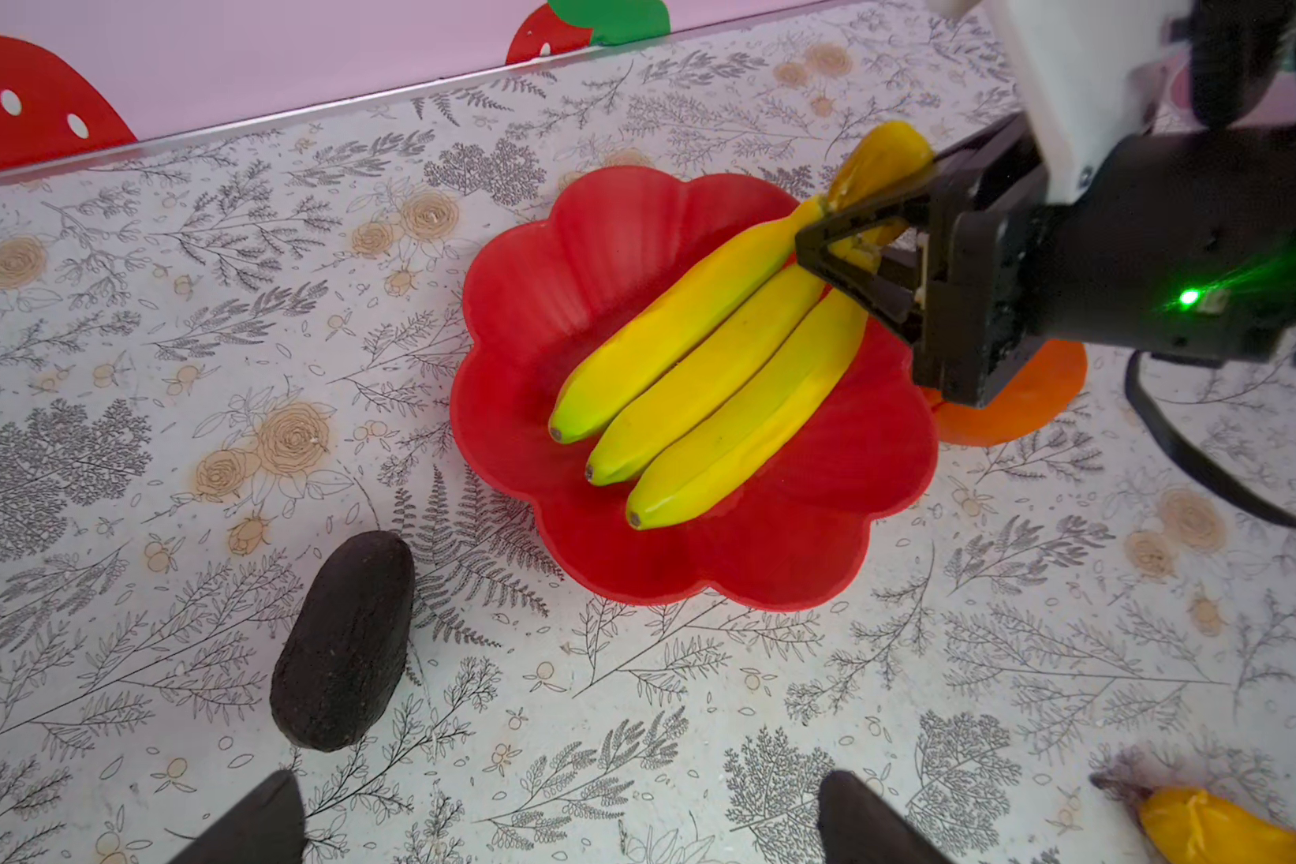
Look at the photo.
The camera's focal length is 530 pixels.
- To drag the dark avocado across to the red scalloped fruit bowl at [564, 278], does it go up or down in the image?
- Up
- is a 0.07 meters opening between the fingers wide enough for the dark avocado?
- Yes
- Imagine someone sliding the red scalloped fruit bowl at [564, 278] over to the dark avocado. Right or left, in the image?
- Left
